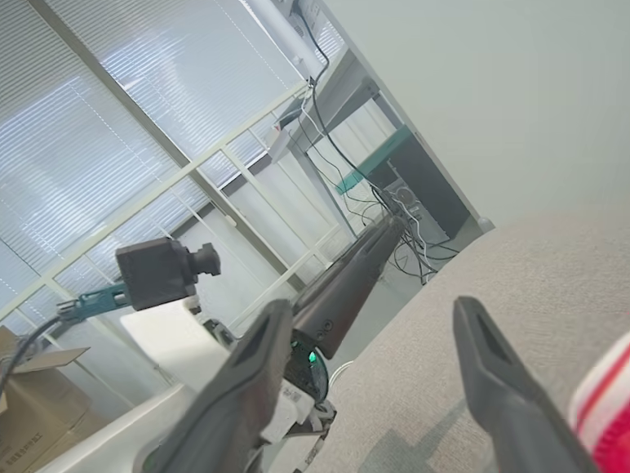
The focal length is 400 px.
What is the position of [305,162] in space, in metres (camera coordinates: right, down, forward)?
(-0.039, -0.311, 1.757)

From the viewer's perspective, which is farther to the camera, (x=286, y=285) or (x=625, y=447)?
(x=286, y=285)

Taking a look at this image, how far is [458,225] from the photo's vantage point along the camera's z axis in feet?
5.369

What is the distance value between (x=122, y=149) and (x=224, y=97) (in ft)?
2.170

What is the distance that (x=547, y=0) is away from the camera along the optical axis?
0.566m

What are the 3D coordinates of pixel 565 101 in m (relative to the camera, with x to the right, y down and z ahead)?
(0.406, -0.222, 0.628)

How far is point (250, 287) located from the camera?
2.569 m

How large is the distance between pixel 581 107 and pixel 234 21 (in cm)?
254.3

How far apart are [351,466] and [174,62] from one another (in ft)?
8.840

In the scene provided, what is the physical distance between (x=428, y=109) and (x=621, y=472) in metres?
0.847

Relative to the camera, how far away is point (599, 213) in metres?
0.396

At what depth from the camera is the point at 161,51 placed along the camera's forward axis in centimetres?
257.3

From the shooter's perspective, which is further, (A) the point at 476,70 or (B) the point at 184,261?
(A) the point at 476,70

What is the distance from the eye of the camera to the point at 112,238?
2376mm

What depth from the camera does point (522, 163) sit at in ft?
2.537

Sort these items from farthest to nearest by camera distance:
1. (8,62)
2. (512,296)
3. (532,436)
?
(8,62) → (512,296) → (532,436)

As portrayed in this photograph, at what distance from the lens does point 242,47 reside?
270.1 centimetres

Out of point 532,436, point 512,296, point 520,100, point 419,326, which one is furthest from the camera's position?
point 520,100

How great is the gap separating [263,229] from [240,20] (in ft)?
4.260

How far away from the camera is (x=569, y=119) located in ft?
2.095

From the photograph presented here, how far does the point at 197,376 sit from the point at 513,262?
0.392 m

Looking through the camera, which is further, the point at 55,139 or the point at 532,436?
the point at 55,139

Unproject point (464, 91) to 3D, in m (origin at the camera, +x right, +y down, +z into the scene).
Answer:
(0.294, -0.285, 0.788)
